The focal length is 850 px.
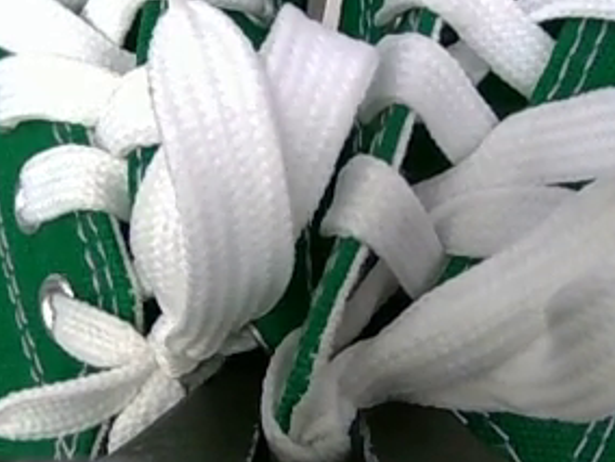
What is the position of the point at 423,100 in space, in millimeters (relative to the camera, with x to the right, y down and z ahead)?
(15, -17, 108)

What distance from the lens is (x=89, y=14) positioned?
12.9cm

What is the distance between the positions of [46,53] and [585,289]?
0.289 ft

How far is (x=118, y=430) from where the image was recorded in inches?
4.67

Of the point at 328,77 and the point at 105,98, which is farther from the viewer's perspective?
the point at 105,98

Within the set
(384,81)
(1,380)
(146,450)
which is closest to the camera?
(146,450)

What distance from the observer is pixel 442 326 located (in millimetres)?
90

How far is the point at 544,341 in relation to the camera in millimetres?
86

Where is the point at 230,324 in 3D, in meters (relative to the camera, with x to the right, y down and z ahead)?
(-0.009, 0.011, 0.100)

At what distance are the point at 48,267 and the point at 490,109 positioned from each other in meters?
0.069

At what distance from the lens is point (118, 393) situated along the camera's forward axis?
118 millimetres

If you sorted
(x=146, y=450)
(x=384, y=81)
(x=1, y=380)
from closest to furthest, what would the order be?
1. (x=146, y=450)
2. (x=384, y=81)
3. (x=1, y=380)

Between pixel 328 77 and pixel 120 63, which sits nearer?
pixel 328 77

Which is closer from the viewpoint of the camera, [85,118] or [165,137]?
[165,137]

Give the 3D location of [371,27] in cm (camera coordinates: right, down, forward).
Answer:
(0.9, -3.0, 12.4)

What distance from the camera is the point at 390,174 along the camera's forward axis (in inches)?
3.98

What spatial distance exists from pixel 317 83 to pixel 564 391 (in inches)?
1.69

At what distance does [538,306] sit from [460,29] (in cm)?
4.5

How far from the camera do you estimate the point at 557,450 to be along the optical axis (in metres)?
0.115

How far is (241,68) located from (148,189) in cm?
1.9

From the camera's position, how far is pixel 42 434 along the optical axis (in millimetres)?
126

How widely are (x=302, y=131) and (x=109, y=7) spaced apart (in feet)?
0.155

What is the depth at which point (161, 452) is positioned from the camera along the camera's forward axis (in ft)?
0.268
